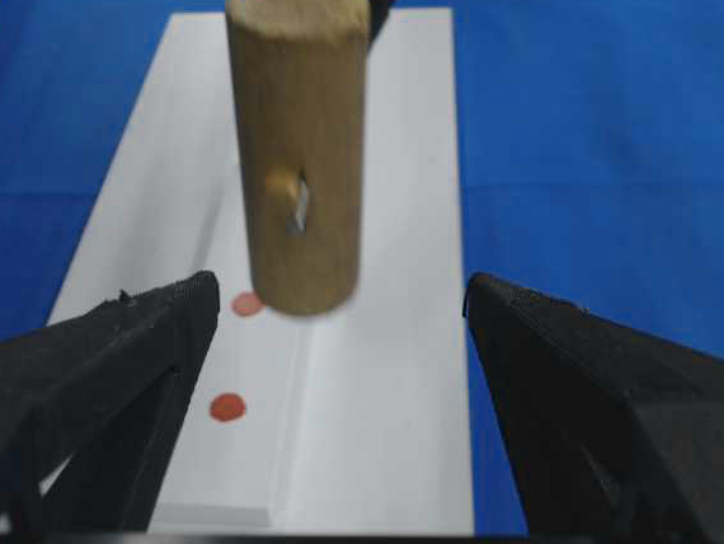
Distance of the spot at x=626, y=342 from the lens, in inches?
4.5 inches
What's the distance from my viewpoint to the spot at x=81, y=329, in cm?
12.0 centimeters
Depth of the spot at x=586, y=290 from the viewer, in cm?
44.0 centimeters
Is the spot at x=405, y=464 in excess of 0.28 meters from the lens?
Yes
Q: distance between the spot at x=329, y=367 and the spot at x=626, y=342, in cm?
29.8 centimeters
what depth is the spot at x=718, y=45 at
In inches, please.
23.6 inches
